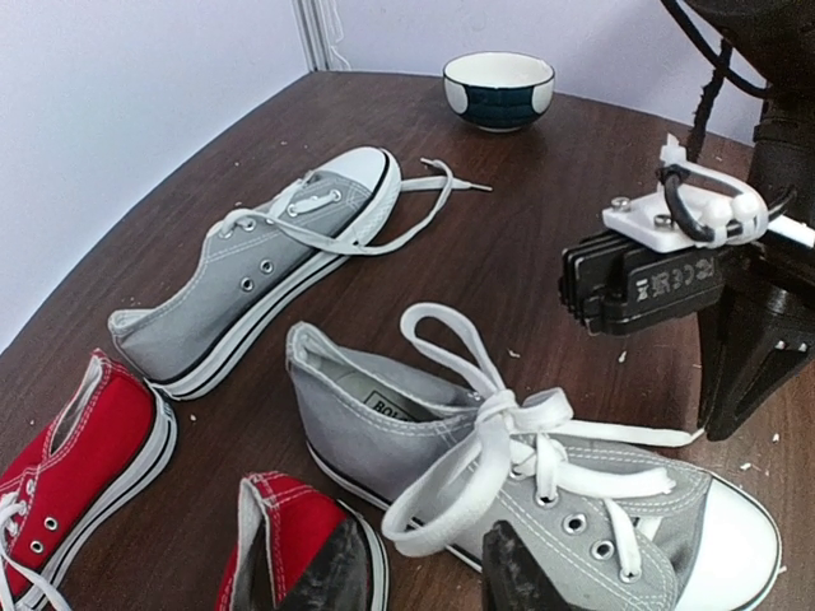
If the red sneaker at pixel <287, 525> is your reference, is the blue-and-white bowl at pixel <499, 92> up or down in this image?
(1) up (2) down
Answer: (1)
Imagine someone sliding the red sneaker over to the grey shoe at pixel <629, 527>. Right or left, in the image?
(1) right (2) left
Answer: (1)
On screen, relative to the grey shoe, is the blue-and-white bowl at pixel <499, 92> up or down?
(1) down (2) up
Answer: (2)
